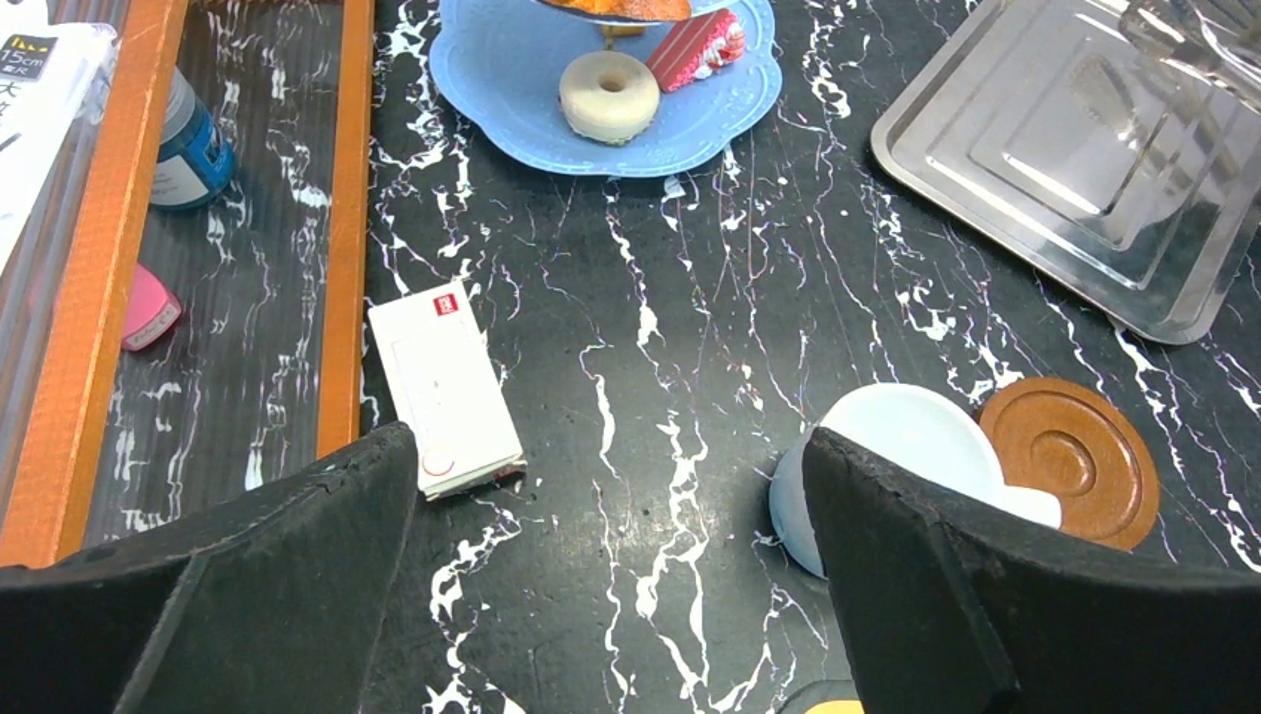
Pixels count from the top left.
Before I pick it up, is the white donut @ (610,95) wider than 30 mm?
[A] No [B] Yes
B
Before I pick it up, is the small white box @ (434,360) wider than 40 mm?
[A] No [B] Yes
B
